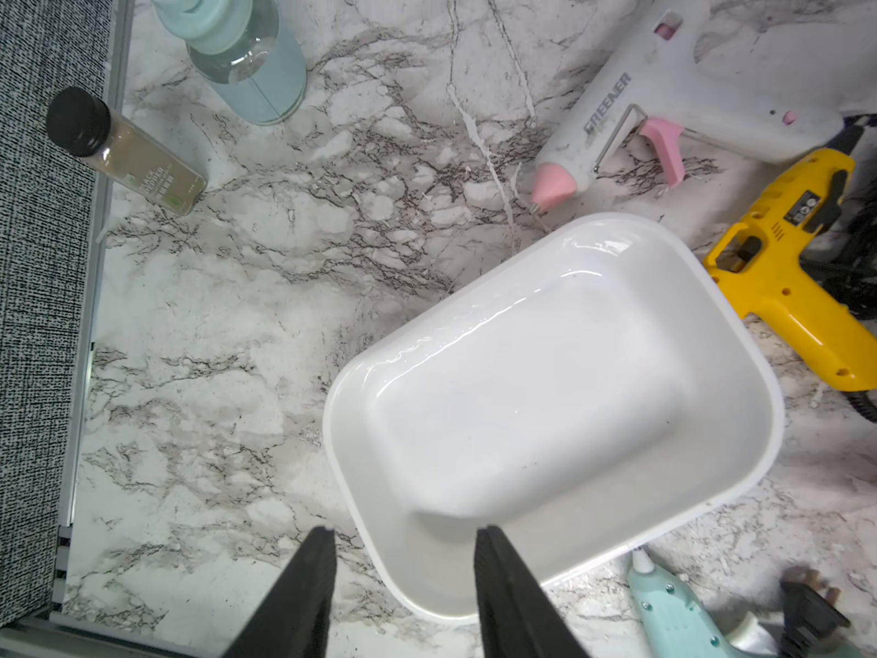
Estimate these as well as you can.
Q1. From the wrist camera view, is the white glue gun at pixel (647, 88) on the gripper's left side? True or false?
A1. False

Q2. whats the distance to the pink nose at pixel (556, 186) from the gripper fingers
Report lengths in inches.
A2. 9.3 in

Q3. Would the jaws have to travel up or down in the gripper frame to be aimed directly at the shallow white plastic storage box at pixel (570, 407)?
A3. Down

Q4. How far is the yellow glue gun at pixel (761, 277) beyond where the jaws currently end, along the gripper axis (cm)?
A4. 15.0 cm

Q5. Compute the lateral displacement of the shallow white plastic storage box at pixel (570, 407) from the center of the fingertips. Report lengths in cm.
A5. Right by 12.3 cm

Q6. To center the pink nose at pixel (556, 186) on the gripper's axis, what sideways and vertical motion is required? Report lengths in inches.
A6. Right by 4.2 in and up by 2.4 in

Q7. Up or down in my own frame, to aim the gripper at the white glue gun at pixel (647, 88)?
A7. Up

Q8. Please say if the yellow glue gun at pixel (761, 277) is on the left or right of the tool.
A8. Right

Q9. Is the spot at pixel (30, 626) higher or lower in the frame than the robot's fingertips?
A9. Lower

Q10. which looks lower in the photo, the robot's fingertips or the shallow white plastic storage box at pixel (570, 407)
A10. The robot's fingertips

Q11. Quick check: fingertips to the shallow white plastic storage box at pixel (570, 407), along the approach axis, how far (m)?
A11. 0.149 m

